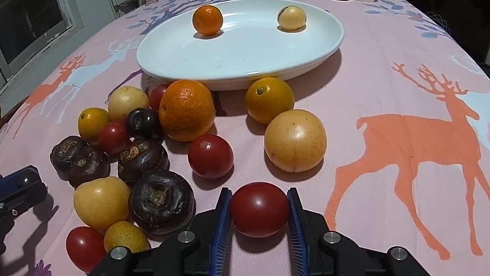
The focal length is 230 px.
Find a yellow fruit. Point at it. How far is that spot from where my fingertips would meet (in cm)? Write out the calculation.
Where the fingertips would meet: pixel (261, 200), depth ≈ 12.9 cm
Yellow fruit: pixel (269, 96), depth ≈ 15.8 cm
Ahead = object depth - fingertip depth = 15.8 - 12.9 = 2.9 cm
Right of the fingertips ≈ 0.6 cm
Down from the fingertips ≈ -6.5 cm
Total distance = √(ahead² + right² + down²) = √(2.9² + 0.6² + (-6.5)²) = 7.1 cm
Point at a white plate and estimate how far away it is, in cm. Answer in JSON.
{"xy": [249, 49], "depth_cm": 26.2}
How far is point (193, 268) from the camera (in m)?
0.066
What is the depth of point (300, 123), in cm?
14.1
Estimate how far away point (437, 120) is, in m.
0.168
